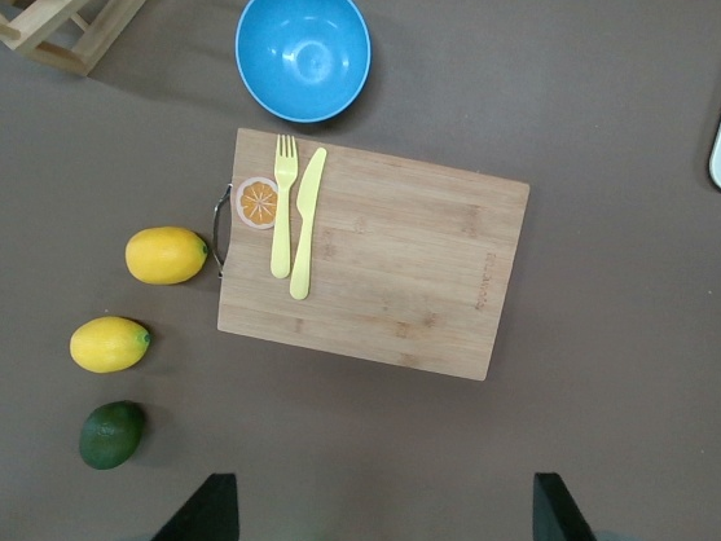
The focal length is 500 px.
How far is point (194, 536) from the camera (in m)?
0.123
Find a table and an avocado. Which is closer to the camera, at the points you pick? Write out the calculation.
Table: pixel (382, 528), depth ≈ 66.6 cm
Avocado: pixel (111, 434), depth ≈ 59.3 cm
Comparison: 59.3 < 66.6
Closer to the camera: avocado
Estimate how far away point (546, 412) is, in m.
0.625
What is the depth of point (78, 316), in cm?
61.4
